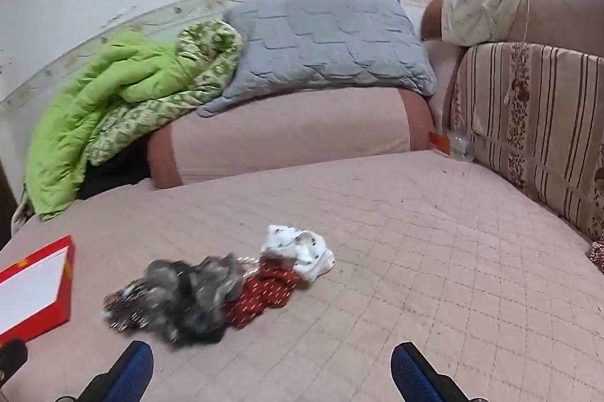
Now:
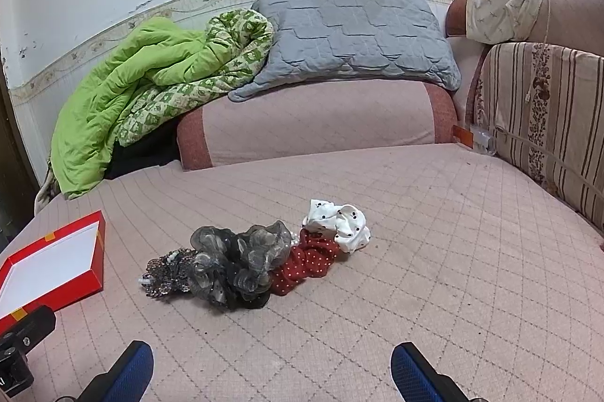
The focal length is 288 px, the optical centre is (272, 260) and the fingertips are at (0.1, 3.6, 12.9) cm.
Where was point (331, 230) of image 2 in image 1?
[289, 258]
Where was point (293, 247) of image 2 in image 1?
[248, 279]
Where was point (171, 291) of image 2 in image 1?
[129, 326]
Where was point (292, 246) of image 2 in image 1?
[246, 279]
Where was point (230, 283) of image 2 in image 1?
[183, 320]
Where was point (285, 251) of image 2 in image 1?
[238, 285]
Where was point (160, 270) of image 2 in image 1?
[118, 305]
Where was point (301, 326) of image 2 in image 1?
[256, 362]
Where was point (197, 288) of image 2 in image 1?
[153, 323]
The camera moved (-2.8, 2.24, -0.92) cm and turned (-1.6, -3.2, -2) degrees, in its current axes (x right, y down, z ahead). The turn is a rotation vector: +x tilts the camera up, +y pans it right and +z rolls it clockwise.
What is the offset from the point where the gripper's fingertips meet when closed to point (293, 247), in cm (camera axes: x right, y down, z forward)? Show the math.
In image 1: (248, 279)
Lens distortion: small
Without the rotation = (248, 279) rotated by (1.6, 3.2, 2) degrees = (264, 270)
Disparity in x = 264 - 293 = -29 px
Pixels from centre = 264 - 272 = -8 px
Depth = (focal length * move right - pixels from centre * move ahead) / disparity = (288 * (-2.8) - (-8) * (-0.92)) / (-29) = (-806.4 - 7.36) / (-29) = -813.76 / (-29) = 28.1 cm
Right of the camera = (x - centre x) * depth / focal length = (293 - 272) * 28.1 / 288 = 2.0 cm
Down from the camera = (y - centre y) * depth / focal length = (247 - 260) * 28.1 / 288 = -1.3 cm
Offset = (right, down, depth) - fingertips = (2.0, -1.3, 28.1) - (0.1, 3.6, 12.9) = (1.9, -4.9, 15.2) cm
Would the fingertips close on that exact spot? no
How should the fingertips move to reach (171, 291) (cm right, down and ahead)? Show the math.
In image 1: (129, 326)
Lens distortion: too large to triangulate
Depth: about 28.1 cm
Right of the camera: about -10.4 cm
Down from the camera: about 3.2 cm
Offset = (right, down, depth) - fingertips = (-10.4, 3.2, 28.1) - (0.1, 3.6, 12.9) = (-10.5, -0.4, 15.2) cm
Would the fingertips close on that exact spot? no
